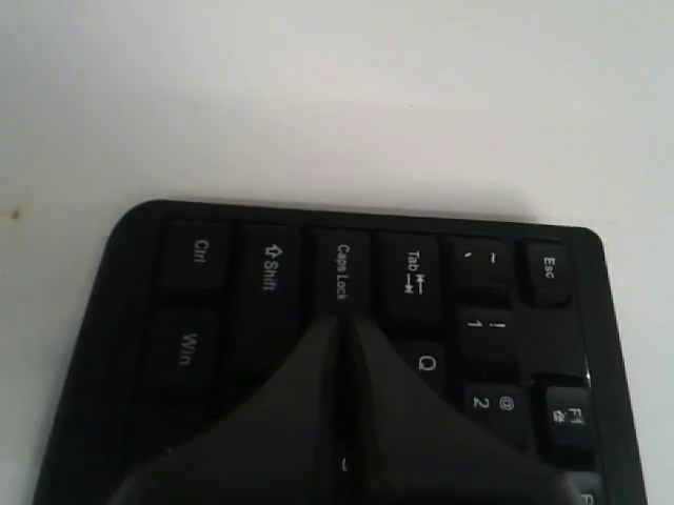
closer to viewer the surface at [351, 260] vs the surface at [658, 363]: The surface at [351, 260]
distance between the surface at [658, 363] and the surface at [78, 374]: 16.6 cm
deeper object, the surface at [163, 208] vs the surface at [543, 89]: The surface at [543, 89]
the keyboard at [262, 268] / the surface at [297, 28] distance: 10.2 cm
